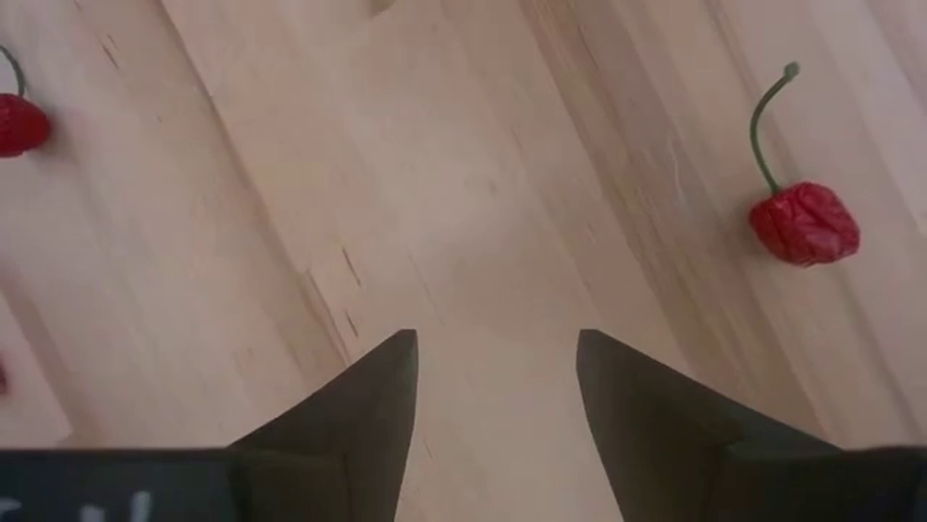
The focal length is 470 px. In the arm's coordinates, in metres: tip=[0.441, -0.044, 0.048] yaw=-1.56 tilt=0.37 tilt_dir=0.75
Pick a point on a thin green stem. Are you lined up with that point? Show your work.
Thin green stem: at (793, 70)
Spot straight below the gripper: (530, 305)
Offset right in the image ≈ 0.076 m
Offset up in the image ≈ 0.073 m
Image right, in the arm's axes = (cos(yaw), sin(yaw)) = (cos(-1.56), sin(-1.56)) = (0.011, -1.000)
Image up, in the arm's axes = (-sin(yaw), cos(yaw)) = (1.000, 0.011)
Move = offset right × image right + offset up × image up = 0.076 × (0.011, -1.000) + 0.073 × (1.000, 0.011) = (0.074, -0.075) m
Goal = tip + move = (0.441, -0.044) + (0.074, -0.075) = (0.515, -0.119) m
Length of the move = √(0.074² + (-0.075)²) = 0.105 m
Lined up (within 0.02 m)? 0.105 ≥ 0.02, so no
